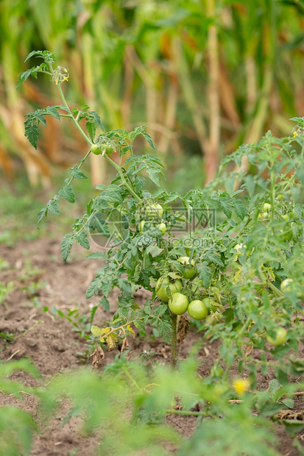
**Depth comparison between the spot at pixel [274, 283] and the spot at pixel [79, 351]: which is farther?**
the spot at pixel [79, 351]

**Judging from the image, how far is the tomato stem at [174, 341] from the serrated leaf at [32, 132]? (Unit: m) Round it.**
about 0.6 metres

**how far is it the spot at pixel [42, 341] to the spot at pixel [274, 283]
(Unit: m) Round it.**
about 0.7 metres

**What's the distance to the serrated leaf at [32, 132] from the camera position? (Unit: m) Round it.**
about 1.5 metres

**What's the camera depth reading for the tomato stem at [174, 341]? (Unit: m) Round it.**
about 1.6 metres

**What's the depth of the spot at pixel [48, 347] in this frame? (Unit: m) Round it.**
about 1.9 metres

